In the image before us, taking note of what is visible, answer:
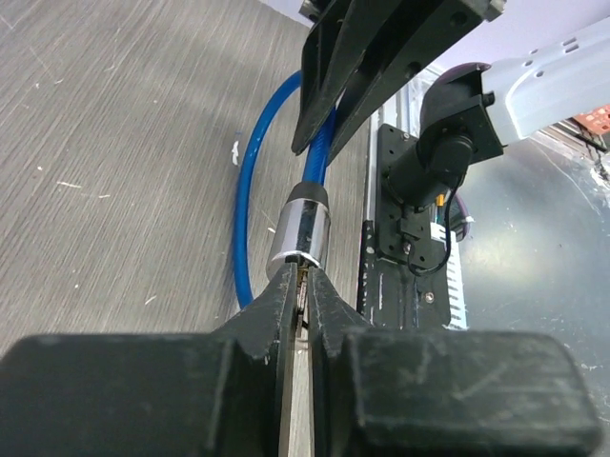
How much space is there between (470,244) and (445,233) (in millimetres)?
52

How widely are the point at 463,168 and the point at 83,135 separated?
13.45 inches

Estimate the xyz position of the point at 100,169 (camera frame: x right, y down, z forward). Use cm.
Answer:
(-17.2, -5.1, 31.2)

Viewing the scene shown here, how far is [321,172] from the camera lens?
0.207 m

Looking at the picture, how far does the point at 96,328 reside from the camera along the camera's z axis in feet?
0.846

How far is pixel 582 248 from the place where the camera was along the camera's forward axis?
1.895 feet

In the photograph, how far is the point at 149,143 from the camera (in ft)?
1.128

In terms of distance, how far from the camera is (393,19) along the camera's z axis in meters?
0.208

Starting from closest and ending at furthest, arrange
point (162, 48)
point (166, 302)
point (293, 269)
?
point (293, 269), point (166, 302), point (162, 48)

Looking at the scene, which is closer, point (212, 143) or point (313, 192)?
point (313, 192)

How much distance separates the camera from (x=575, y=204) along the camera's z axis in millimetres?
633

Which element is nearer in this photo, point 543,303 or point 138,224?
point 138,224

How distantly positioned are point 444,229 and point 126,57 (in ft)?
1.329

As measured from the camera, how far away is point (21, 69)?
324 mm

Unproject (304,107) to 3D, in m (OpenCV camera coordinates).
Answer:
(0.000, -0.079, 0.238)

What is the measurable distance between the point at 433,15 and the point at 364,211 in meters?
0.257

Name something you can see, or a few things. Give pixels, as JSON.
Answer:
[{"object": "key", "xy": [302, 291]}]

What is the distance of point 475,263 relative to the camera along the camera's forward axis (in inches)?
17.86
